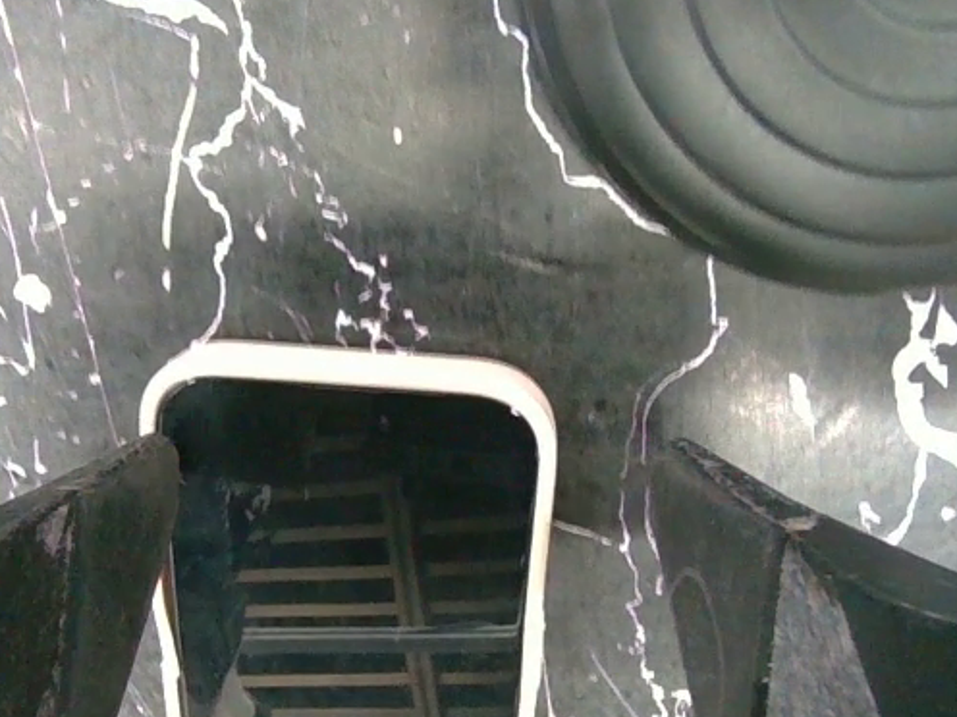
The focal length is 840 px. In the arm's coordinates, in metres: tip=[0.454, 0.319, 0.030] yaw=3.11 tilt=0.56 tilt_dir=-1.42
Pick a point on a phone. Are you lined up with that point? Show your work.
Phone: at (348, 604)
Going straight down, the gripper lands at: (413, 449)
Error right in the picture ≈ -0.013 m
Error up in the picture ≈ -0.034 m
Picture right, in the arm's axes = (cos(yaw), sin(yaw)) = (cos(3.11), sin(3.11)) = (-1.000, 0.032)
Picture up, in the arm's axes = (-sin(yaw), cos(yaw)) = (-0.032, -1.000)
Move = error right × picture right + error up × picture up = -0.013 × (-1.000, 0.032) + (-0.034) × (-0.032, -1.000) = (0.014, 0.034) m
Target = tip + move = (0.454, 0.319) + (0.014, 0.034) = (0.468, 0.353) m
Length of the move = √(0.014² + 0.034²) = 0.037 m
Lined up (within 0.02 m)? 0.037 ≥ 0.02, so no
